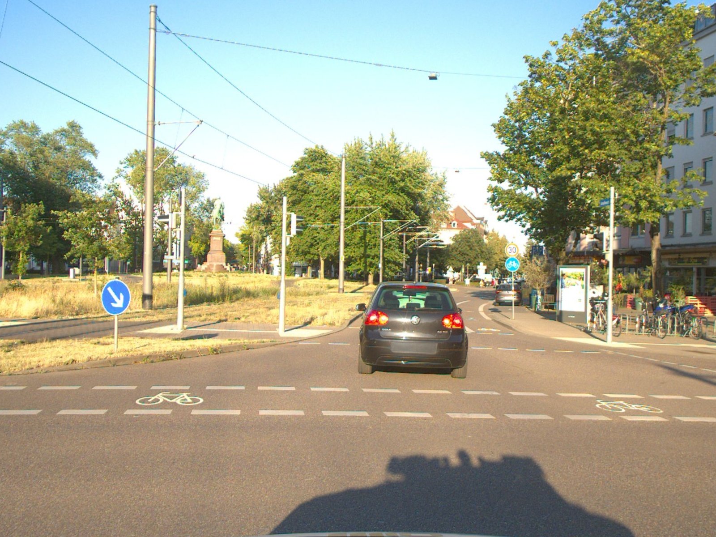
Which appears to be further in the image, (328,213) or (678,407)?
(328,213)

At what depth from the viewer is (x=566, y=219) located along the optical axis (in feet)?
133

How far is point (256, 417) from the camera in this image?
747 centimetres

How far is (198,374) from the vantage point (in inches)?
422

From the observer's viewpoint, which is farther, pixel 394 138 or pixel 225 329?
pixel 394 138

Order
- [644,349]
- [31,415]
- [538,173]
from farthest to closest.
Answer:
[538,173], [644,349], [31,415]

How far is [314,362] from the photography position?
1253 centimetres

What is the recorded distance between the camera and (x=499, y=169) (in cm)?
4039

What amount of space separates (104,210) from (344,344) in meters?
18.3

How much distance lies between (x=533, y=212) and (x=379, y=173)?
40.3 metres

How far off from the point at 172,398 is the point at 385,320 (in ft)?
11.7

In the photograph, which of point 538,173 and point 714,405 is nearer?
point 714,405

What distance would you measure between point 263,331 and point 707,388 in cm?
1115

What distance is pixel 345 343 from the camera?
16.7 meters

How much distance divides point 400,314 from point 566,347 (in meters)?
9.17

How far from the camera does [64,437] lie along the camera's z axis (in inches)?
255

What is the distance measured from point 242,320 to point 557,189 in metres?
21.5

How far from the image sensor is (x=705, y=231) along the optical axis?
44840 mm

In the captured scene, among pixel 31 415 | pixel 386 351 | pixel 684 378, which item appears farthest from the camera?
pixel 684 378

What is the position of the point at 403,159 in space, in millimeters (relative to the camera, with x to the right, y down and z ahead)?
(4941, -11279, 78811)

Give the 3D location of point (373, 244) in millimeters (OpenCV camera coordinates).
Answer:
(1693, -2556, 79631)

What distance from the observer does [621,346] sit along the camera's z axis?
19.9 meters

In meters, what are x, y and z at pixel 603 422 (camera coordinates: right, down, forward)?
(2.68, 1.61, 7.95)
